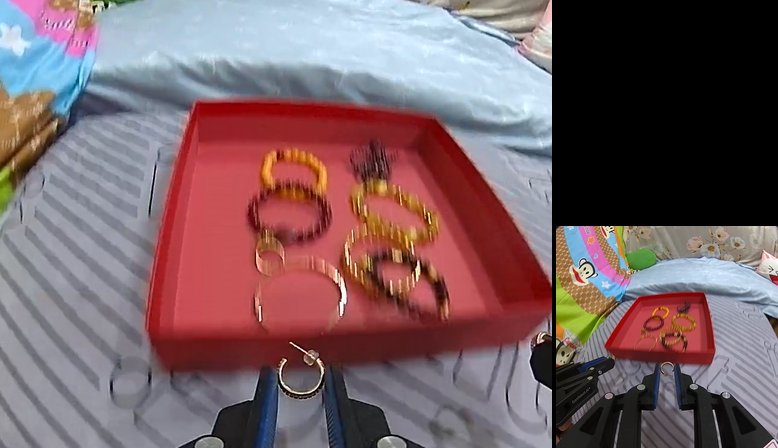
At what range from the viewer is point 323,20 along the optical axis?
68.6cm

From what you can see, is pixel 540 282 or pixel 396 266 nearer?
pixel 540 282

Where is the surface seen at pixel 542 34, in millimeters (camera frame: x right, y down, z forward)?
(824, -653, 849)

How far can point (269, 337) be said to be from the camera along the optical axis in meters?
0.164

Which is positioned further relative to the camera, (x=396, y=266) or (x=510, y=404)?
(x=396, y=266)

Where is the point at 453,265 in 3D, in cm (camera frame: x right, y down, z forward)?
(13.8, 2.9, 26.4)

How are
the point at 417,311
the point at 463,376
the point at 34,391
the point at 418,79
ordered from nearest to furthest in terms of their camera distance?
1. the point at 34,391
2. the point at 463,376
3. the point at 417,311
4. the point at 418,79

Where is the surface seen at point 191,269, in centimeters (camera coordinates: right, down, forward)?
(-5.7, 3.0, 24.6)

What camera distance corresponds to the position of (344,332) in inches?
6.58

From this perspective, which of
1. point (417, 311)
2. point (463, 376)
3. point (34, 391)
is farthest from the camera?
point (417, 311)

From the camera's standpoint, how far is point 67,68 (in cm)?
42.9

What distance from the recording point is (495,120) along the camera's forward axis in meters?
0.491

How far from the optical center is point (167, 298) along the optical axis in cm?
20.3

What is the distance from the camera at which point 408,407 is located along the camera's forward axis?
7.20 inches

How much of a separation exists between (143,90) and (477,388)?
1.660 feet

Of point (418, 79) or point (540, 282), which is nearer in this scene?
point (540, 282)

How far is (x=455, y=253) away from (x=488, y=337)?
0.306ft

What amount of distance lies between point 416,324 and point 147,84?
0.455 m

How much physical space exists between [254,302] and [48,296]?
0.148 metres

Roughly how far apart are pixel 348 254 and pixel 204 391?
0.443 ft

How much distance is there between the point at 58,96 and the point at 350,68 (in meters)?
0.387

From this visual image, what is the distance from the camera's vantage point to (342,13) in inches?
30.36

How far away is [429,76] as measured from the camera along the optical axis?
0.505 metres
